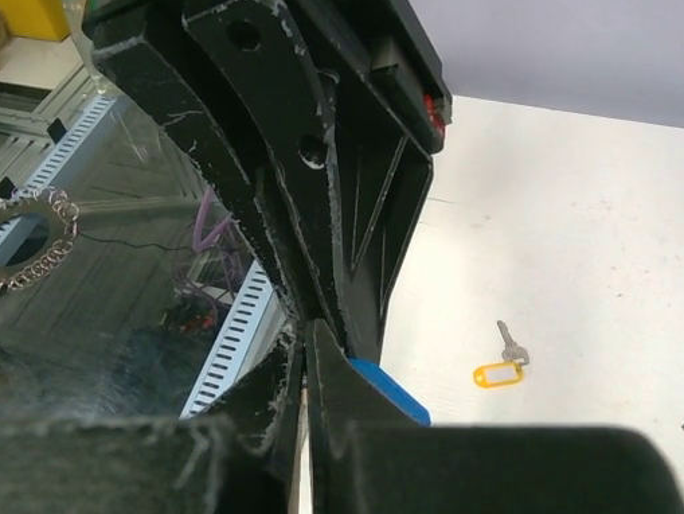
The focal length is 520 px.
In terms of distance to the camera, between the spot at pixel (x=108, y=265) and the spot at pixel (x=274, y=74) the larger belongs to the spot at pixel (x=108, y=265).
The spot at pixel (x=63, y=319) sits 581 mm from the camera.
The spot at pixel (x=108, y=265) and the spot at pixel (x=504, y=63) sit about 618 mm from each other.
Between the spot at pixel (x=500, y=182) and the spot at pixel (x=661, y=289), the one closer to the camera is the spot at pixel (x=661, y=289).
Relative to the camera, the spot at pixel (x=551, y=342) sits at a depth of 542 mm.
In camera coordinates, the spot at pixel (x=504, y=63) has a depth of 779 mm.
